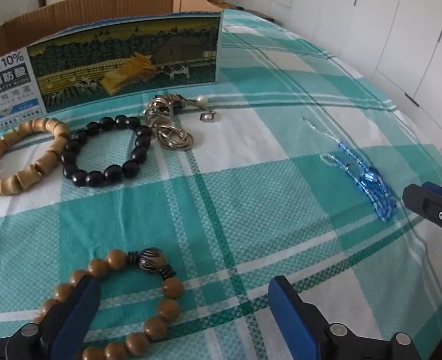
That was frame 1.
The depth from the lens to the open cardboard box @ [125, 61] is 0.204 m.
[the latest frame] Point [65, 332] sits 0.059 m from the camera.
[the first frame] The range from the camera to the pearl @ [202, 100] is 0.227 m.
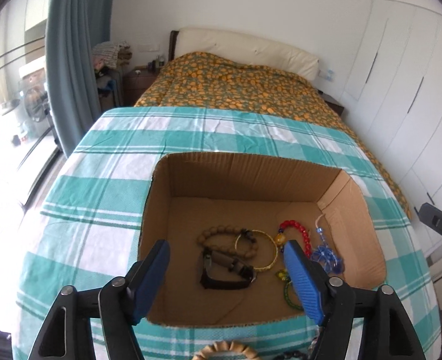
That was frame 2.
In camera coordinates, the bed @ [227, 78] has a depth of 1.629 m.
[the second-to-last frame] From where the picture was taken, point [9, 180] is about 0.129 m away.
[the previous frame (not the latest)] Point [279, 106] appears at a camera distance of 0.257 m.
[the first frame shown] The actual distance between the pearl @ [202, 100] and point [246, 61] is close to 0.151 m.
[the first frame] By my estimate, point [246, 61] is 0.331 m from the camera.
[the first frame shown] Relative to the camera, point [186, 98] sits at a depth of 0.238 m.
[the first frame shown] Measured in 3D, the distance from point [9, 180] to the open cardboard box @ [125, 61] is 0.146 m.
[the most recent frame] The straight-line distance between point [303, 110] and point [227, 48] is 1.044 m.
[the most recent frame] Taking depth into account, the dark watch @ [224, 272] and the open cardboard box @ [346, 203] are 0.221 m apart.
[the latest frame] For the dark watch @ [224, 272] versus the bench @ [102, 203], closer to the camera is the dark watch.
